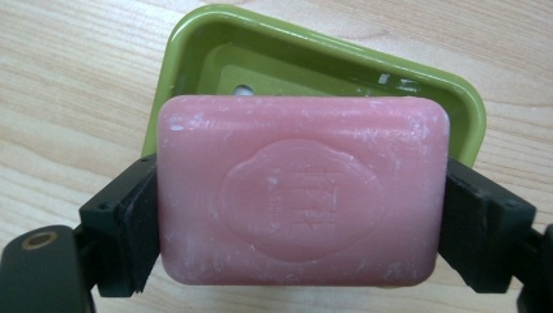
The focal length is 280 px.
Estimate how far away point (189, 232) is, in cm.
7.1
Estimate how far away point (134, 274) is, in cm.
6.4
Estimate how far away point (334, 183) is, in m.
0.067
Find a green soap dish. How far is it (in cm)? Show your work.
Position in the image: (326, 55)
Endpoints: (159, 79), (475, 89)
Size in the image = √((475 − 159)² + (89 − 79)²) = 316 px
True size ≈ 11.8 cm
Depth = focal length × true size ÷ size in the image = 280 × 11.8 ÷ 316 = 10.5 cm
